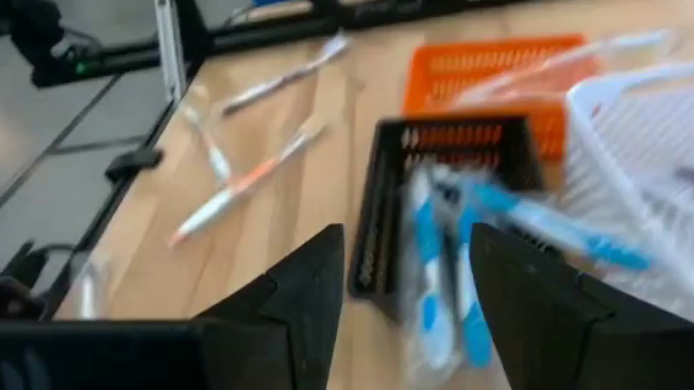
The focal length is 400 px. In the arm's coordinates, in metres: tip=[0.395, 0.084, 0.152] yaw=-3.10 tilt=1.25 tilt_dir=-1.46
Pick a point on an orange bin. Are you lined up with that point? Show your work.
Orange bin: at (451, 65)
Going straight down, the gripper lands at: (431, 355)
Offset right in the picture: about 0.052 m
Offset up in the picture: about 0.287 m
Picture right, in the arm's axes = (cos(yaw), sin(yaw)) = (cos(-3.10), sin(-3.10)) = (-0.999, -0.042)
Picture up, in the arm's axes = (-sin(yaw), cos(yaw)) = (0.042, -0.999)
Move = offset right * picture right + offset up * picture up = 0.052 * (-0.999, -0.042) + 0.287 * (0.042, -0.999) = (-0.040, -0.289) m
New position = tip + move = (0.395, 0.084) + (-0.040, -0.289) = (0.355, -0.205) m
Length of the move = sqrt((-0.040)^2 + (-0.289)^2) = 0.292 m
Lined up (within 0.02 m)? 0.292 >= 0.02, so no
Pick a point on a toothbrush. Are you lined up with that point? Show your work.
Toothbrush: at (535, 217)
Going straight down, the gripper lands at: (431, 355)
Offset right in the picture: about 0.063 m
Offset up in the picture: about 0.075 m
Picture right, in the arm's axes = (cos(yaw), sin(yaw)) = (cos(-3.10), sin(-3.10)) = (-0.999, -0.042)
Picture up, in the arm's axes = (-sin(yaw), cos(yaw)) = (0.042, -0.999)
Move = offset right * picture right + offset up * picture up = 0.063 * (-0.999, -0.042) + 0.075 * (0.042, -0.999) = (-0.060, -0.078) m
New position = tip + move = (0.395, 0.084) + (-0.060, -0.078) = (0.335, 0.006) m
Length of the move = sqrt((-0.060)^2 + (-0.078)^2) = 0.098 m
Lined up (within 0.02 m)? 0.098 >= 0.02, so no
